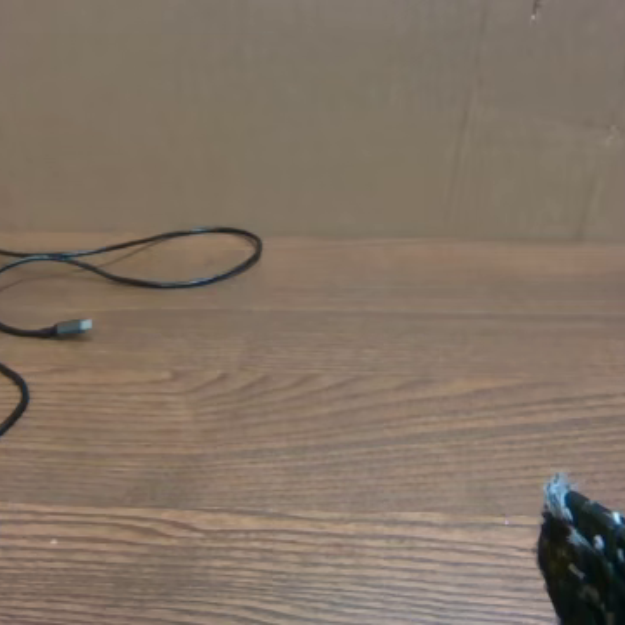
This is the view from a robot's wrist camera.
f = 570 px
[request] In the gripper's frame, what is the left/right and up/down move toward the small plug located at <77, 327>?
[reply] left: 15.1 cm / down: 12.8 cm
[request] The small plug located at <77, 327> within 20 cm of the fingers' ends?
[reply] no
